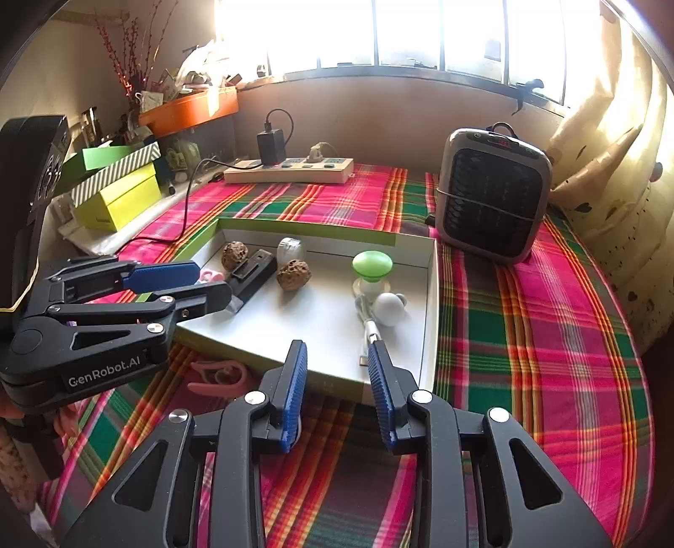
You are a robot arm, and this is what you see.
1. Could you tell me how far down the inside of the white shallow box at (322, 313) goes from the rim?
Roughly 3 cm
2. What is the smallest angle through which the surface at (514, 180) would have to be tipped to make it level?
Roughly 84 deg
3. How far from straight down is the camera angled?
Roughly 49 deg
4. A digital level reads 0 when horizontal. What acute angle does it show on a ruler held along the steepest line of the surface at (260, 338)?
Roughly 1 deg
